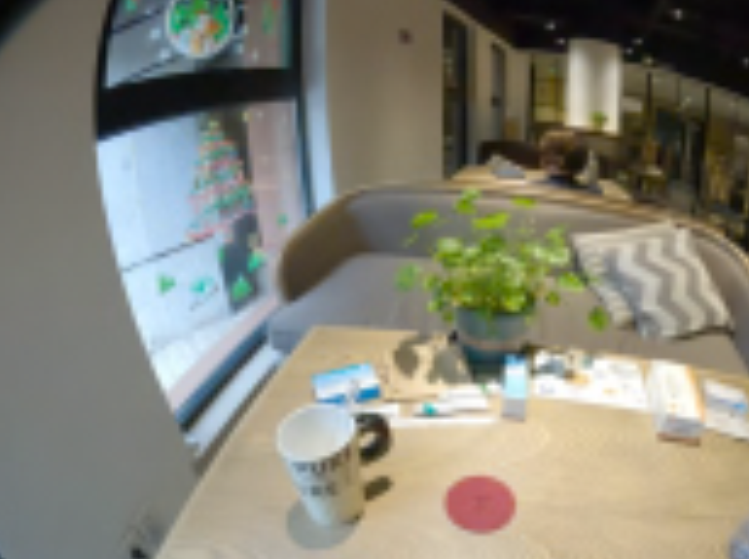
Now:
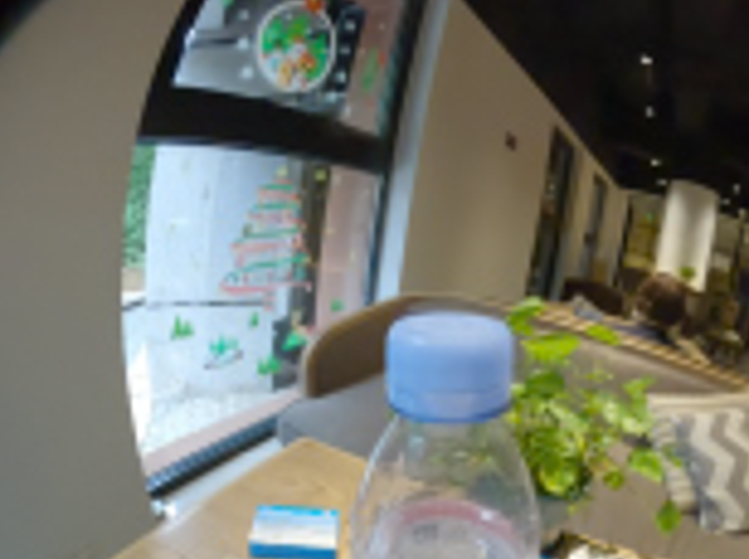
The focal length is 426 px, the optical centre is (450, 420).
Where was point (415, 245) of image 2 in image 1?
[339, 149]
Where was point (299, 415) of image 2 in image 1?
[284, 319]
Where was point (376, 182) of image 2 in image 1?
[291, 106]
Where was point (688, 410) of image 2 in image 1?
[612, 244]
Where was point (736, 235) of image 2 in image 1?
[645, 79]
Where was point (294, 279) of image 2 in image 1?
[243, 209]
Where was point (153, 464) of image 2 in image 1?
[175, 401]
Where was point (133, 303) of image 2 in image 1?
[122, 277]
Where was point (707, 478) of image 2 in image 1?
[639, 296]
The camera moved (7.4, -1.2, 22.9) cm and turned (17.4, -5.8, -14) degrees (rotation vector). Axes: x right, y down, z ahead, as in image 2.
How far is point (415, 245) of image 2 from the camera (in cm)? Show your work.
In image 1: (339, 149)
Lens distortion: too large to triangulate
Estimated depth ≈ 179.1 cm
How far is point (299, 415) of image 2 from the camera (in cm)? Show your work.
In image 1: (284, 319)
Lens distortion: too large to triangulate
Estimated depth ≈ 117.6 cm
